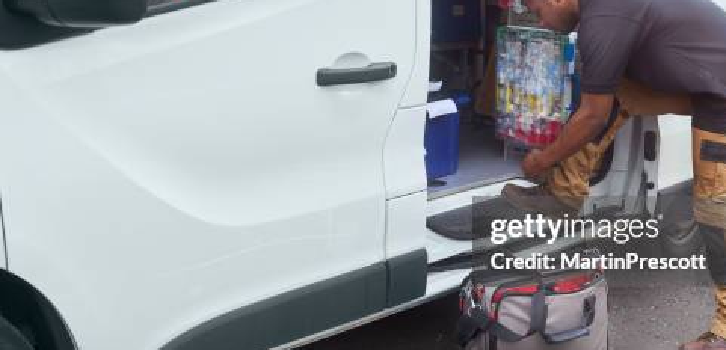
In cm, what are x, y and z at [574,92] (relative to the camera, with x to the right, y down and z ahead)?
(88, -34, 437)

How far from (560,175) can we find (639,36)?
74cm

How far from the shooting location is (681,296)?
4770mm

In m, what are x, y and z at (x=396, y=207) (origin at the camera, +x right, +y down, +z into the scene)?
(0.11, 0.10, 3.32)

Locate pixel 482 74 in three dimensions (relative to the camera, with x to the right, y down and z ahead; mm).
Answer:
(655, -551, 5762)

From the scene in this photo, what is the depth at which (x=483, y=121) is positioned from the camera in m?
5.42

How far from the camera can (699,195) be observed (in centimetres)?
396

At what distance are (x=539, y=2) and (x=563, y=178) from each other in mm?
804

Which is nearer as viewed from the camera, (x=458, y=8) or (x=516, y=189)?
(x=516, y=189)

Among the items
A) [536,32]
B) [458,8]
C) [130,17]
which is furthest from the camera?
[458,8]

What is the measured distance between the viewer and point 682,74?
380 cm

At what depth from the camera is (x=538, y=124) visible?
4.56 m

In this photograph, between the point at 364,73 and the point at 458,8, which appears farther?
the point at 458,8

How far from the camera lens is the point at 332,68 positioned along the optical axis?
3.07m

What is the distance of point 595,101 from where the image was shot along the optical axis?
3719mm

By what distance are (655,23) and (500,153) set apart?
1436mm

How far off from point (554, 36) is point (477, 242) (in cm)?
105

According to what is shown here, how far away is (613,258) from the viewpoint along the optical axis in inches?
198

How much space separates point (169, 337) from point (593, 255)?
1842 millimetres

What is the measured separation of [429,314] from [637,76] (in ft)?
4.49

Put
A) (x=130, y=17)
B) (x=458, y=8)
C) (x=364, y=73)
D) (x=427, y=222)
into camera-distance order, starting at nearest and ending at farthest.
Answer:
(x=130, y=17) < (x=364, y=73) < (x=427, y=222) < (x=458, y=8)

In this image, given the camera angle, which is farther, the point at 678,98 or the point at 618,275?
the point at 618,275

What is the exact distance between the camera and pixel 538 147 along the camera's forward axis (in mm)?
4579
